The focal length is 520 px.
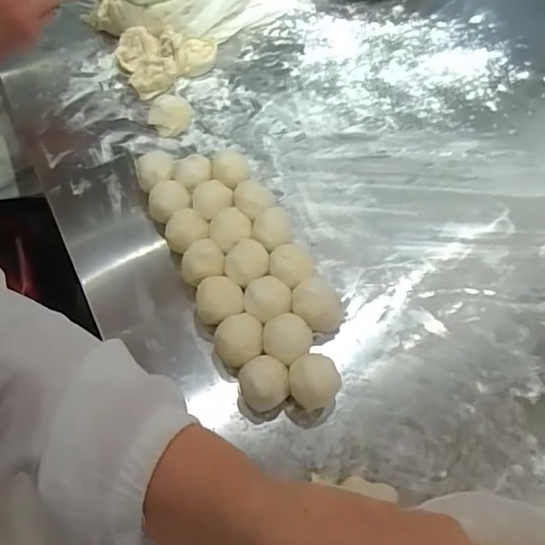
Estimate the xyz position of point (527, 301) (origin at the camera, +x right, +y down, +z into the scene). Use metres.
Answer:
(0.248, 0.027, 0.525)

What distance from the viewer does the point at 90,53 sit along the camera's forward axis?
69.4 centimetres

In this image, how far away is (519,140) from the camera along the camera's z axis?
62.8 cm

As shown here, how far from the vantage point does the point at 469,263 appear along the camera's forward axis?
541mm

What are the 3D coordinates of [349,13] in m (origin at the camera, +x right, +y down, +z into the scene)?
(0.115, -0.384, 0.748)

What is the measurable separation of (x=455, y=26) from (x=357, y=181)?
339 mm

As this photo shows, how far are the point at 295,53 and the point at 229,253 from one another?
1.183 feet

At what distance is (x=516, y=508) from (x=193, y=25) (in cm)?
63.8

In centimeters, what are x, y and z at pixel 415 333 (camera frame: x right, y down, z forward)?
(13.3, 5.6, 50.1)

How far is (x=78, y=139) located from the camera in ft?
1.990

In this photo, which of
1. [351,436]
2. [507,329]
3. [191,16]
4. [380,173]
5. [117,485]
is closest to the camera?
[117,485]

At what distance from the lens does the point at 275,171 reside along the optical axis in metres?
0.587

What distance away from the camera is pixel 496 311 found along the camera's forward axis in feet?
1.701

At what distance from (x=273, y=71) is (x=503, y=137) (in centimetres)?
29.9

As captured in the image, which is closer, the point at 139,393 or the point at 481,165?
the point at 139,393

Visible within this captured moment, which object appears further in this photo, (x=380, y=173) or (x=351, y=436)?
(x=380, y=173)

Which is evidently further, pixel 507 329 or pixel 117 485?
pixel 507 329

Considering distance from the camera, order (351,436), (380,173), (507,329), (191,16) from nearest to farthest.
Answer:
(351,436) < (507,329) < (380,173) < (191,16)

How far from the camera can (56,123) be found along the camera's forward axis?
0.622 metres

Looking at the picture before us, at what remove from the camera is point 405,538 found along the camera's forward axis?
24.4 centimetres

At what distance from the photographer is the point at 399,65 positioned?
2.280ft

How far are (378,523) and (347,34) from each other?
657 millimetres

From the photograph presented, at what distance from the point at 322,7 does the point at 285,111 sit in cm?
23.5
